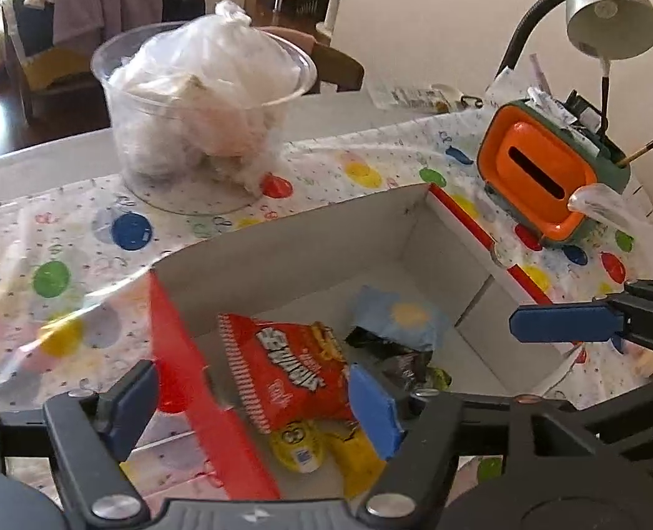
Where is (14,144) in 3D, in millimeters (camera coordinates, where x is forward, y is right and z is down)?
(1636, -1319, -525)

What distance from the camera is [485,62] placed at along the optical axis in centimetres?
92.1

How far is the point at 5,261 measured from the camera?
386 mm

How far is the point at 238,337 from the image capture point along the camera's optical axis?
1.141 ft

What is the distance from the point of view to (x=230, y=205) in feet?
1.678

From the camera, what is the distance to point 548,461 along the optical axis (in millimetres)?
71

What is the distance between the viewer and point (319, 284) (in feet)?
1.486

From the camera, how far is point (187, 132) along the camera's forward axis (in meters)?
0.421

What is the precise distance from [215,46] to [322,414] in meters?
0.335

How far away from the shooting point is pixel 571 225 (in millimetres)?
554

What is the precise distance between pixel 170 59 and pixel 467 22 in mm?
795

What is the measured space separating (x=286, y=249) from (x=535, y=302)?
219 millimetres

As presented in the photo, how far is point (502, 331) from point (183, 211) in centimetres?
35.1

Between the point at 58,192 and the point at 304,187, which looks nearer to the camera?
the point at 58,192

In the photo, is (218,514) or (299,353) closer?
(218,514)

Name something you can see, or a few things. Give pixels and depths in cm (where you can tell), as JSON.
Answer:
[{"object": "open cardboard box", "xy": [441, 242], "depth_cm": 45.2}, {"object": "dark wrapper", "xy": [397, 357], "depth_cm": 39.8}, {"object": "pale blue packet", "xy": [404, 317], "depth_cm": 40.2}, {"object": "clear plastic tub", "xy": [198, 117]}, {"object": "round yellow snack", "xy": [299, 448], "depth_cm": 33.1}]

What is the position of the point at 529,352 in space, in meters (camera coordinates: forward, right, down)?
(0.398, 0.188, 0.079)

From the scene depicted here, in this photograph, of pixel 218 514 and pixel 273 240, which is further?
pixel 273 240
